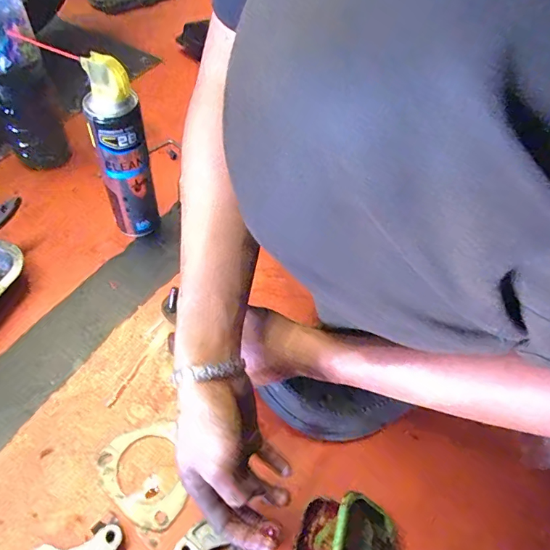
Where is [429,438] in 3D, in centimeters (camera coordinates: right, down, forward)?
(16.6, 18.0, 49.9)

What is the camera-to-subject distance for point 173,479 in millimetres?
438

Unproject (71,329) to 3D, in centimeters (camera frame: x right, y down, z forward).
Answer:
(-25.2, 6.8, 52.4)

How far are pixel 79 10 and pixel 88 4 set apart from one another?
0.028 m

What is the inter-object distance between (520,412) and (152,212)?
0.498 meters

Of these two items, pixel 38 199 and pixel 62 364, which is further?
pixel 38 199

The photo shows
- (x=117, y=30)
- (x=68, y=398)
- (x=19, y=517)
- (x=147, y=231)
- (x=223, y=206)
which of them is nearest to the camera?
(x=223, y=206)

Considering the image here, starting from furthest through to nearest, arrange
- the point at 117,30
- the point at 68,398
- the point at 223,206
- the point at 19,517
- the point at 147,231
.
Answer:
1. the point at 117,30
2. the point at 147,231
3. the point at 68,398
4. the point at 19,517
5. the point at 223,206

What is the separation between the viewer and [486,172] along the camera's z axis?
12.2 centimetres

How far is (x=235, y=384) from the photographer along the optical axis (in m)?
0.336

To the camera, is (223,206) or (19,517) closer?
(223,206)

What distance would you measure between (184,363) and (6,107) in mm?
529

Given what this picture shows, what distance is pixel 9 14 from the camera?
0.544 meters

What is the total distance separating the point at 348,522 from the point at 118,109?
470 mm

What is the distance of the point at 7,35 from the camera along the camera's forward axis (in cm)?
54.0

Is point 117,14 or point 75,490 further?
point 117,14

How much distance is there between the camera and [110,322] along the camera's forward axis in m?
0.540

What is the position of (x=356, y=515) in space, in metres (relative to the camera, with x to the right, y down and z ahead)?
(0.066, 0.200, 0.374)

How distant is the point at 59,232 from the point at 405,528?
0.567 metres

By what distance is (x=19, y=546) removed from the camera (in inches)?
15.12

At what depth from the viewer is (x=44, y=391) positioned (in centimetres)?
47.2

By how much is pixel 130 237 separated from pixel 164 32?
81.9 centimetres

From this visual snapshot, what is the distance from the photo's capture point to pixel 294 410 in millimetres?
466
